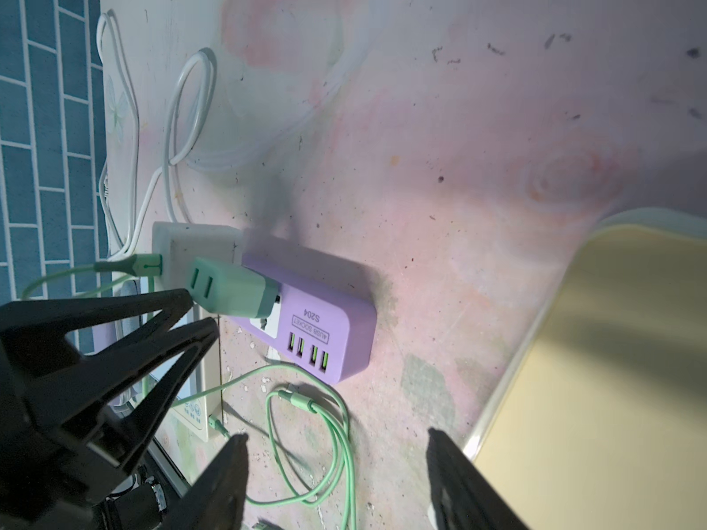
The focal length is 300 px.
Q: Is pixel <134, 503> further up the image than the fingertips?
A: No.
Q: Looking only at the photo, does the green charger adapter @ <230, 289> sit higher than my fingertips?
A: Yes.
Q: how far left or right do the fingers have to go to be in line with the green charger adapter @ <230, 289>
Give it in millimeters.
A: Best guess: 65 mm to the left.
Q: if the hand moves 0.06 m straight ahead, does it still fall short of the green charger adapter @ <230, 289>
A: yes
